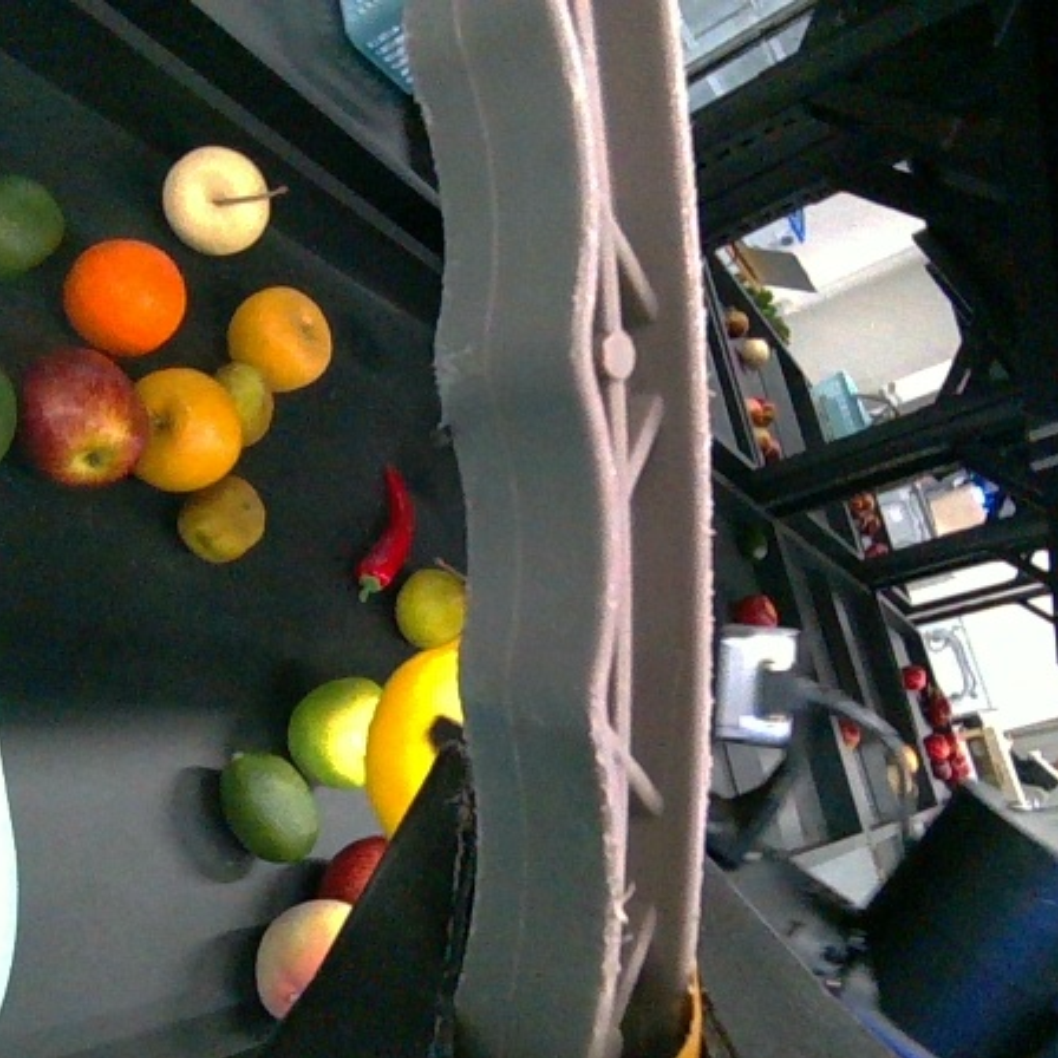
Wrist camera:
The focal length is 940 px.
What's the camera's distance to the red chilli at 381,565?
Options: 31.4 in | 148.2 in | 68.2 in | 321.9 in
31.4 in

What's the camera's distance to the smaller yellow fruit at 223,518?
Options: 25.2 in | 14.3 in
25.2 in

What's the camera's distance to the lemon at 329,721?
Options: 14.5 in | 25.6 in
25.6 in

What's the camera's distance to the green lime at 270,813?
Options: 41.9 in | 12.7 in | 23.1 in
23.1 in

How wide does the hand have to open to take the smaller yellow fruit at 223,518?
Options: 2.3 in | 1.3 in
2.3 in

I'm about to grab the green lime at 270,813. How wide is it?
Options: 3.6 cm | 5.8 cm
5.8 cm

